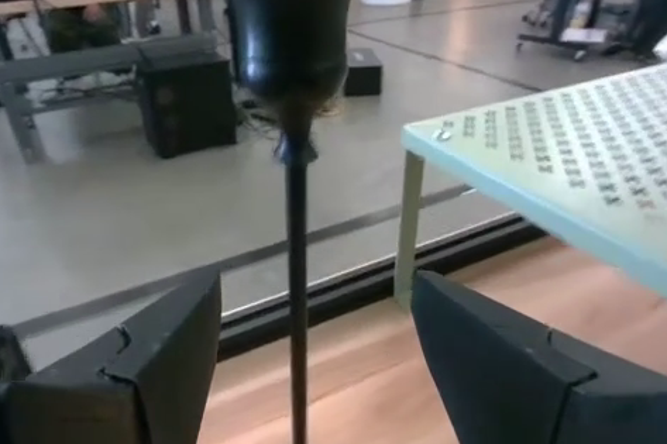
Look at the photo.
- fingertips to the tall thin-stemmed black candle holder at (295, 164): 3.1 cm
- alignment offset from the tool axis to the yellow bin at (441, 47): no yellow bin visible
